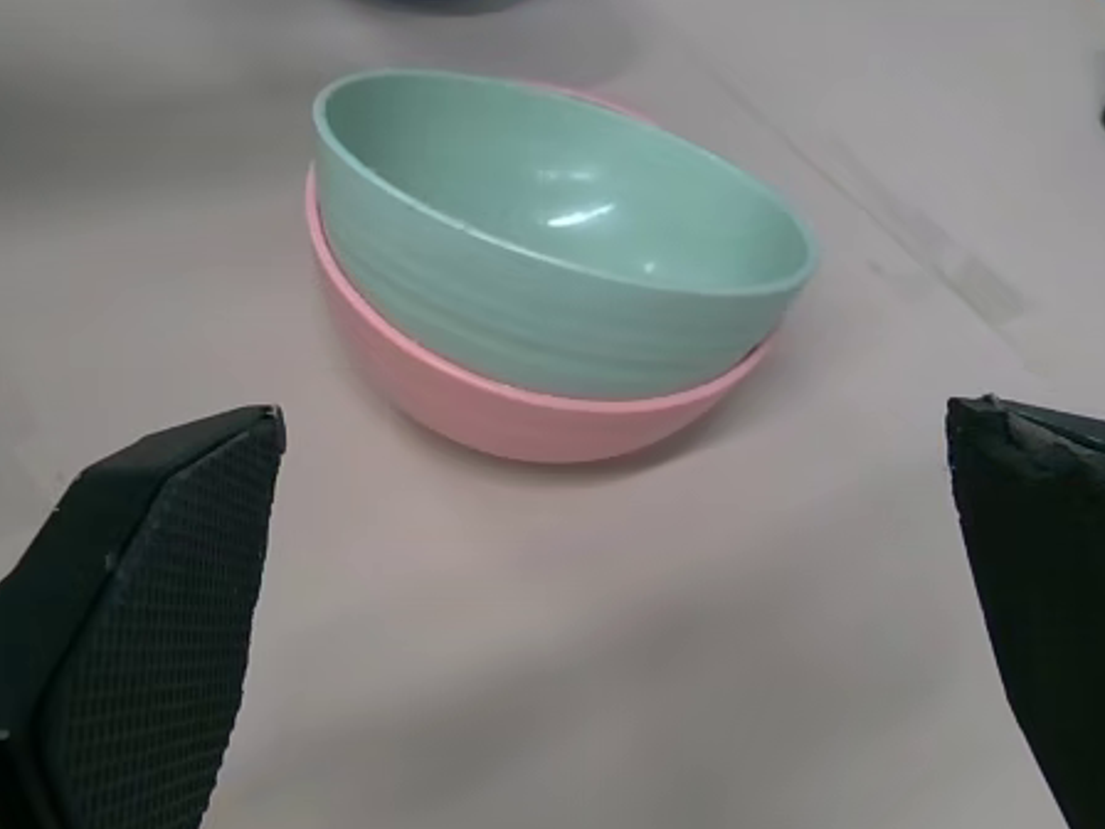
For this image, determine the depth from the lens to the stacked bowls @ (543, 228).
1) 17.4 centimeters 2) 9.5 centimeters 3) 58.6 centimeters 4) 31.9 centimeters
4)
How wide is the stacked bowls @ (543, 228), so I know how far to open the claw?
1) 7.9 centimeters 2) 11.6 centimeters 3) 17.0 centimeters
2)
